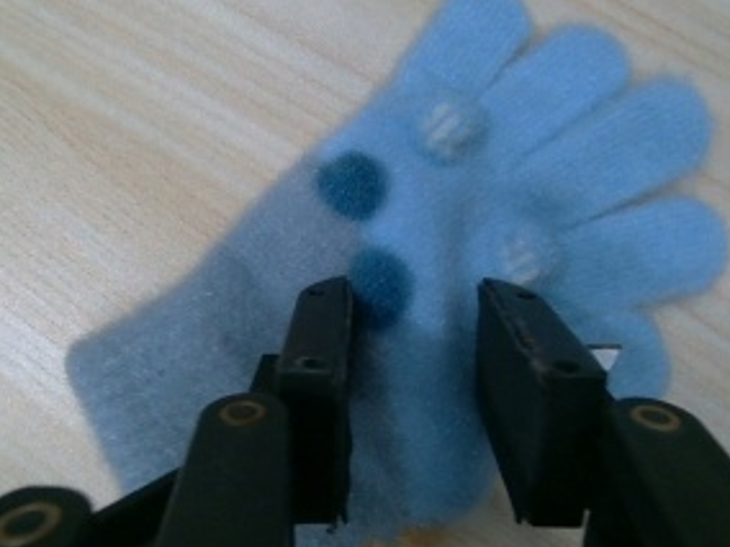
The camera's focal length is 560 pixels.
[request] Please tell me the depth of the point at <705, 525> as seen from the camera. A rough figure will do.
[reply] About 2 inches
[request] How far is the point at <88, 435> from me, looking through this camera? A rough figure will do.
[reply] About 4 inches
[request] Please report the distance between the lens and the point at <697, 124>. A rough figure will do.
[reply] About 5 inches
[request] need distance the point at <697, 124> to the point at <62, 409>
A rough figure will do.
[reply] About 6 inches
[request] What's the range from the camera to the point at <62, 409>? A rough figure will do.
[reply] About 4 inches
[request] Guess how far the point at <134, 396> is from the lens. A rough figure will do.
[reply] About 4 inches
[request] The point at <679, 211> is how far from the camera? A rough figure will do.
[reply] About 5 inches
